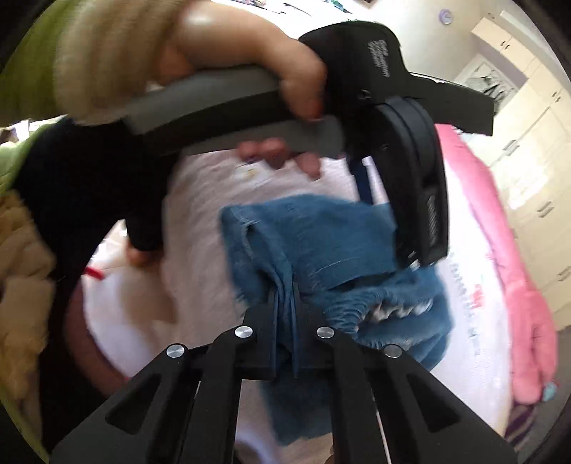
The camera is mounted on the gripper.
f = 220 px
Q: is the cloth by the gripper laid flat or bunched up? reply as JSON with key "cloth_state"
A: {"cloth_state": "bunched up"}
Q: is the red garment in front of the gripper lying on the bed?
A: The garment in front of the gripper is blue, not red, and it's lying on a pale patterned sheet.
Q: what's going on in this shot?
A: Someone is holding a black handheld gripper device near a crumpled blue garment on a pale patterned sheet, with pale cabinets in the background.
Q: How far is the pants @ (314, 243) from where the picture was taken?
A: Approximately 0.145 m.
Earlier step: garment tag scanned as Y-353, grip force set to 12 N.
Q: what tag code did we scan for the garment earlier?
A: Y-353
